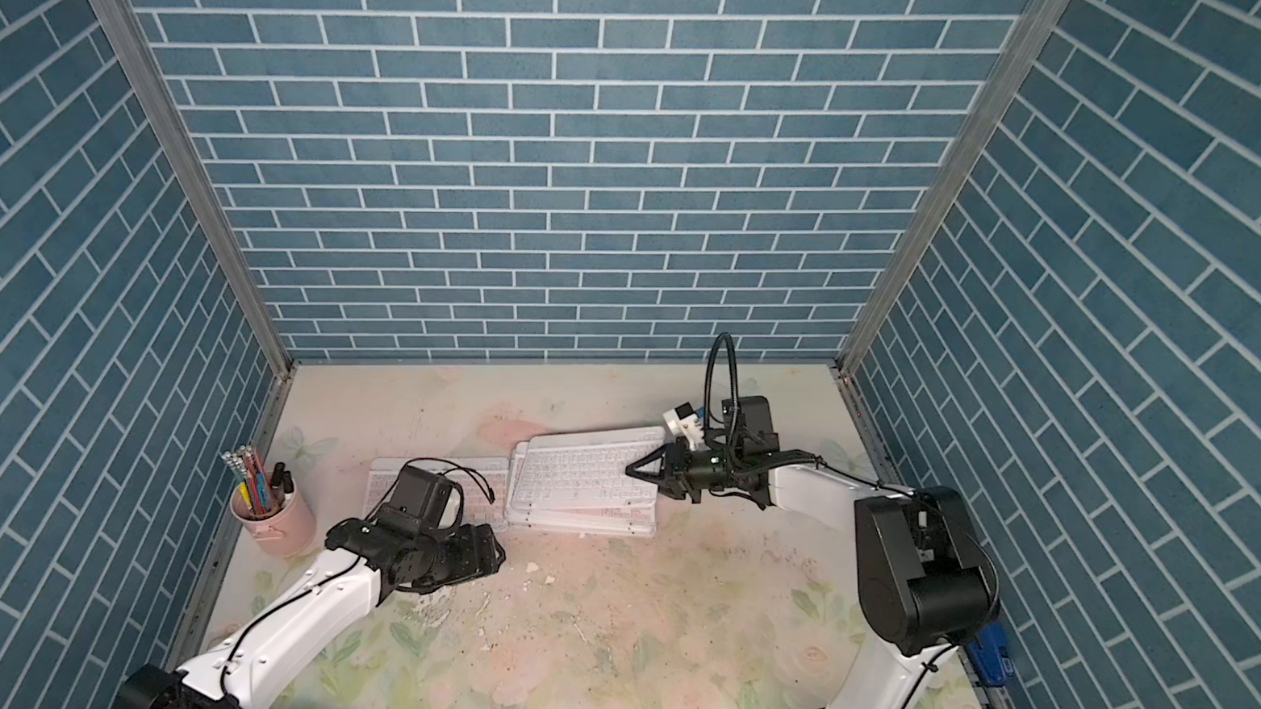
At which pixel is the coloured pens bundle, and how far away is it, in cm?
(264, 495), 88.9 cm
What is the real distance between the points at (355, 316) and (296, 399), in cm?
20.1
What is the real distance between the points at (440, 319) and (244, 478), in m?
0.489
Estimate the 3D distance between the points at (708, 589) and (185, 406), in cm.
87.3
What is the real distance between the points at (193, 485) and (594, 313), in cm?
76.7
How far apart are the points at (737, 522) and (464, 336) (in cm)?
64.2
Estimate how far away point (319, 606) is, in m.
0.518
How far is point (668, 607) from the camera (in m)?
0.903
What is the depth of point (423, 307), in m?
1.172
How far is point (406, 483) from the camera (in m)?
0.669
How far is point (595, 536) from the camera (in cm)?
98.4
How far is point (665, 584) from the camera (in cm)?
93.1
